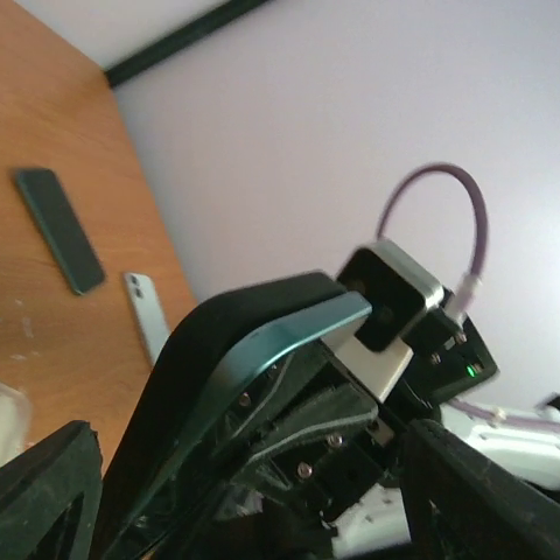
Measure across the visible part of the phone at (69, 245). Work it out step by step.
True span ≈ 14.7 cm
Edges: (30, 168), (92, 289)
Span in the image = sqrt((92 - 30)^2 + (289 - 168)^2) = 136 px
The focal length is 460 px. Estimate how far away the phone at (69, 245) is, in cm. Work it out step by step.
Depth = focal length * true span / span in the image = 460 * 14.7 / 136 = 49.7 cm
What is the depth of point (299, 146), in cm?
81.1
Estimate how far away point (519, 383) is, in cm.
72.9
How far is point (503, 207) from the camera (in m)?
0.726
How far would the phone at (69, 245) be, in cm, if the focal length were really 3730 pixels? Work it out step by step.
Depth = focal length * true span / span in the image = 3730 * 14.7 / 136 = 403.2 cm
